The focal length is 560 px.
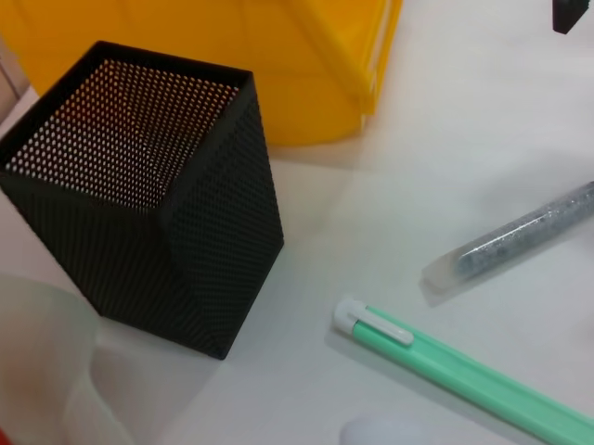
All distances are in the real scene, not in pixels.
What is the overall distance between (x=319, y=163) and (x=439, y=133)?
73 mm

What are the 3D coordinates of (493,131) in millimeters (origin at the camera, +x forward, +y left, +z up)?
(329, -117, 54)

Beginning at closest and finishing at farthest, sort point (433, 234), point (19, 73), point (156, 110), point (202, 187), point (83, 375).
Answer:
point (202, 187) < point (83, 375) < point (156, 110) < point (433, 234) < point (19, 73)

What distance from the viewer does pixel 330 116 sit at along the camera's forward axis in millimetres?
303

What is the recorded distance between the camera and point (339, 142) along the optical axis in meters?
0.336

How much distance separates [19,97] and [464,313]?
32.7 cm

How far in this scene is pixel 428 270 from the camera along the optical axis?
0.908ft

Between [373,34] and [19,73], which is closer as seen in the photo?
[373,34]

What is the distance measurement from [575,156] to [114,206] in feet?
0.825

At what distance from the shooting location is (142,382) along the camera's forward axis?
0.840 ft

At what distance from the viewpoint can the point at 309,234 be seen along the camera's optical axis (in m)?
0.297

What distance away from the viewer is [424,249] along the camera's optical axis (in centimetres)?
28.4

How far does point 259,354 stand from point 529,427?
0.115 m

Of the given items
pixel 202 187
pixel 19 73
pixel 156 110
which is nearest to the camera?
pixel 202 187

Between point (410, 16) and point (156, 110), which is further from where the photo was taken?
point (410, 16)

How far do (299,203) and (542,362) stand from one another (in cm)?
14.2

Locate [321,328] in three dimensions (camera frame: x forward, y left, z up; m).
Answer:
(0.263, -0.014, -0.048)

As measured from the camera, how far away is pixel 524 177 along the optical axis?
0.306m

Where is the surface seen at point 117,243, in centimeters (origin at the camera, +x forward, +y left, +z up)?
(19.9, 6.1, -0.6)

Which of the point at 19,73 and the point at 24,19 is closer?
the point at 24,19

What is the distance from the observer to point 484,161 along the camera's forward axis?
0.316 metres

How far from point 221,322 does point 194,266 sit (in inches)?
1.81

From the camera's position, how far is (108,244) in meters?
0.202
